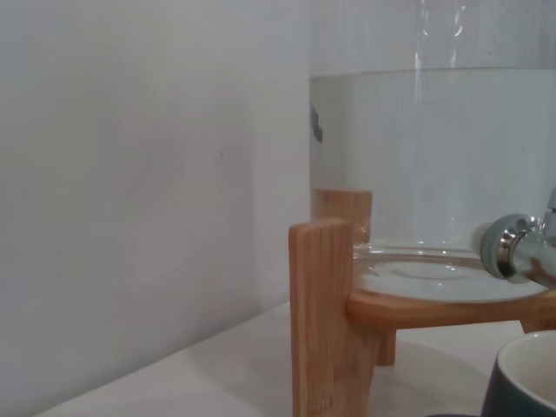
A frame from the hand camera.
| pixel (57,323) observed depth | 381 millimeters |
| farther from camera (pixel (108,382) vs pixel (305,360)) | pixel (108,382) |
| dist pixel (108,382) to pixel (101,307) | 62 millimeters |
